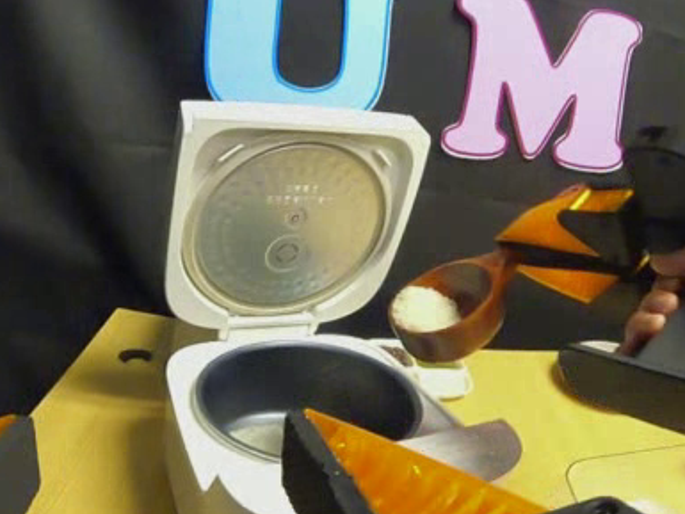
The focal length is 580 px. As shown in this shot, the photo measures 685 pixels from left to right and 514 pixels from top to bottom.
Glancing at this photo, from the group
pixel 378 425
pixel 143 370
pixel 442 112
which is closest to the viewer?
pixel 378 425

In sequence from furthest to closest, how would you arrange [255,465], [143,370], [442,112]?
[442,112] > [143,370] > [255,465]

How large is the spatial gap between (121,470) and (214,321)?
0.212 meters

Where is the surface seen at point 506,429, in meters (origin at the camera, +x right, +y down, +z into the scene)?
(0.140, 0.157, 0.431)

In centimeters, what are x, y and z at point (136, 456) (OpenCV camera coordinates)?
(-20.6, 25.7, 56.5)

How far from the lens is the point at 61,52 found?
712 mm

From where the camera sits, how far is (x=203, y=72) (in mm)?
776

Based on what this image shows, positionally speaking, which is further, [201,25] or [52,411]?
[201,25]

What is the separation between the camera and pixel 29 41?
69.5cm

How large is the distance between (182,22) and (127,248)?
1.370 ft

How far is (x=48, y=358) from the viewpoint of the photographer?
0.922m

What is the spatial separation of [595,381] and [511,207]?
383 mm

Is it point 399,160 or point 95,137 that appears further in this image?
point 95,137

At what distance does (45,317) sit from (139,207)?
30.1 cm

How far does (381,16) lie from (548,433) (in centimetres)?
71.5

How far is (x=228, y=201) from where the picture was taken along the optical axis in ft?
1.609

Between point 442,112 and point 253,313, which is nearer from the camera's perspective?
point 253,313

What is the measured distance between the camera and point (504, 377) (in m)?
0.864

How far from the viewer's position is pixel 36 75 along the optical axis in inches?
28.32

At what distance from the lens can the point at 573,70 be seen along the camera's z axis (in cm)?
85.9

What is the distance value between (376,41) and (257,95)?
0.674ft

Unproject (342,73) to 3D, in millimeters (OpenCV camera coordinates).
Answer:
(10, -303, 807)

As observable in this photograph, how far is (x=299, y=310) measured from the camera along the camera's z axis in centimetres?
60.7
